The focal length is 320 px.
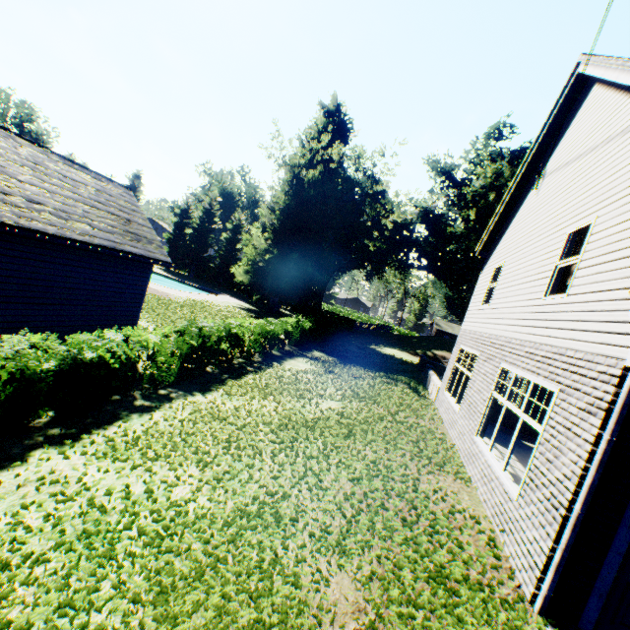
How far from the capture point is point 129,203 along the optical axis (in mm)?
12148

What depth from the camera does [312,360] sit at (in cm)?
1877

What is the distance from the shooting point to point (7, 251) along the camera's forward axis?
24.5 ft

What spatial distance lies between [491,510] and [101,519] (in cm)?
656

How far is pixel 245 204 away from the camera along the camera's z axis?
6800 cm

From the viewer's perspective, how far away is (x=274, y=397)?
33.7ft

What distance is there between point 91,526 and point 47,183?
932cm

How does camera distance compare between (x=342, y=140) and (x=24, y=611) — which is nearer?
(x=24, y=611)

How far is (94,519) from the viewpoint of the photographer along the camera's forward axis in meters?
4.12

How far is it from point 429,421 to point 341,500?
656 cm

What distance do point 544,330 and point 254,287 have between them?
31149 mm

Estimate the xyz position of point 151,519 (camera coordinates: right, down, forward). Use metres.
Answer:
(-2.28, 2.84, 4.38)

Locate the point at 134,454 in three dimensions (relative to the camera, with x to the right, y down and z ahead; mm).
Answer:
(-3295, 2541, 5746)

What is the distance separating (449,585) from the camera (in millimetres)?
4059

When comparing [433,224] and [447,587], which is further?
[433,224]

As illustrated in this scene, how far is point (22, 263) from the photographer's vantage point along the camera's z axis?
7.83 meters

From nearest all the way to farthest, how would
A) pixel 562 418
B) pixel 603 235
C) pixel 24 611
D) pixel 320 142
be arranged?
pixel 24 611
pixel 562 418
pixel 603 235
pixel 320 142

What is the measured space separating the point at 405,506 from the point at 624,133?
8.02m

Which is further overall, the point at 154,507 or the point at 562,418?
the point at 562,418

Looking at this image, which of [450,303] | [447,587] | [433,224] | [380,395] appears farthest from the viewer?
[450,303]

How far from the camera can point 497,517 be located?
18.8 feet

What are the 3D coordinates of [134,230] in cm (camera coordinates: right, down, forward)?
(-650, -303, 1134)

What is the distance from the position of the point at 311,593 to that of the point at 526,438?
12.9m
